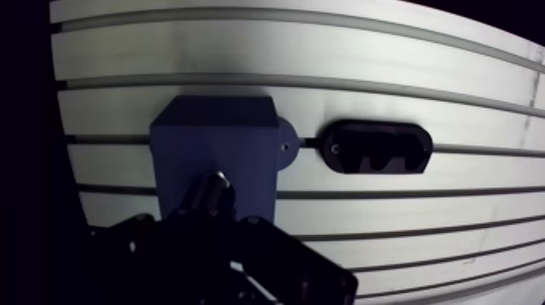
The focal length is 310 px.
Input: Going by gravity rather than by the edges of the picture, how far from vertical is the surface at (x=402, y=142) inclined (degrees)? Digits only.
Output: 16
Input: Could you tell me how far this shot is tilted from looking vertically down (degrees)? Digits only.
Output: 25
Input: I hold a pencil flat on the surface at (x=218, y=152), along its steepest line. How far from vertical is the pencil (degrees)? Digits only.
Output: 89
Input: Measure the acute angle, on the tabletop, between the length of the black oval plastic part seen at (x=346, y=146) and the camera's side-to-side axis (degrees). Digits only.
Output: 9
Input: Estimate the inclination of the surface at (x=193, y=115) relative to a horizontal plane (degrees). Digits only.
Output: 90
